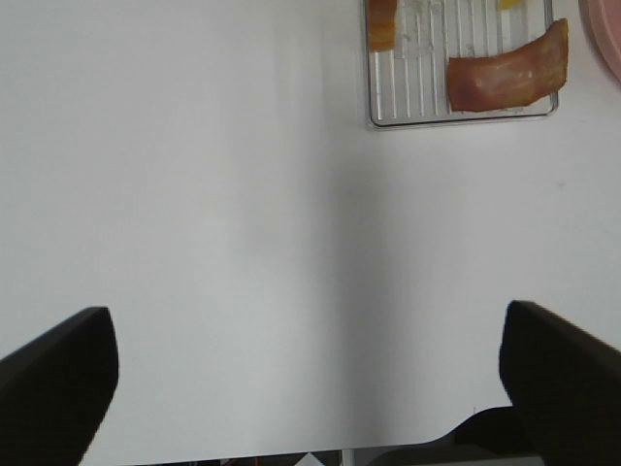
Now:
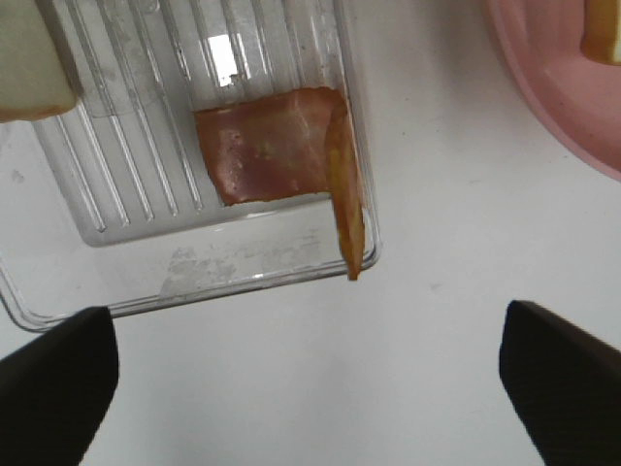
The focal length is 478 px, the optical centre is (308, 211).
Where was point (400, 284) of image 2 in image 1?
[546, 180]
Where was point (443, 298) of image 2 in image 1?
[572, 193]
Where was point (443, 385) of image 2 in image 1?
[570, 261]
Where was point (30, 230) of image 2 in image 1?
[343, 115]
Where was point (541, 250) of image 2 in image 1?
out of view
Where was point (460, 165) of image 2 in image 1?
[582, 109]
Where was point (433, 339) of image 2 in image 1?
[564, 222]
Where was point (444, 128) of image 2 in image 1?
[574, 88]
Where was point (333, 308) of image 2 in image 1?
[504, 190]
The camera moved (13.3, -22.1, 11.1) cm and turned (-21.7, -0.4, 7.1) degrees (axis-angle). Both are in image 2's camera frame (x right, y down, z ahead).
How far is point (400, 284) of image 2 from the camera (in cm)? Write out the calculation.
In image 1: (546, 180)
Lens distortion: small
With the camera's turn undone = (546, 180) rotated by (21.7, 0.4, -7.1) degrees = (560, -51)
Disparity in y = -51 - 284 = -335 px
Pixels from centre = -51 - 211 = -262 px
Depth = (focal length × move down - pixels from centre × move ahead) / disparity = (478 × (-22.1) - (-262) × 11.1) / (-335) = (-10563.8 - (-2908.2)) / (-335) = -7655.6 / (-335) = 22.9 cm
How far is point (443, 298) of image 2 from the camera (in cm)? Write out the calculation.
In image 1: (572, 193)
Lens distortion: small
With the camera's turn undone = (572, 193) rotated by (21.7, 0.4, -7.1) degrees = (588, -39)
Disparity in y = -39 - 298 = -337 px
Pixels from centre = -39 - 211 = -250 px
Depth = (focal length × move down - pixels from centre × move ahead) / disparity = (478 × (-22.1) - (-250) × 11.1) / (-337) = (-10563.8 - (-2775)) / (-337) = -7788.8 / (-337) = 23.1 cm
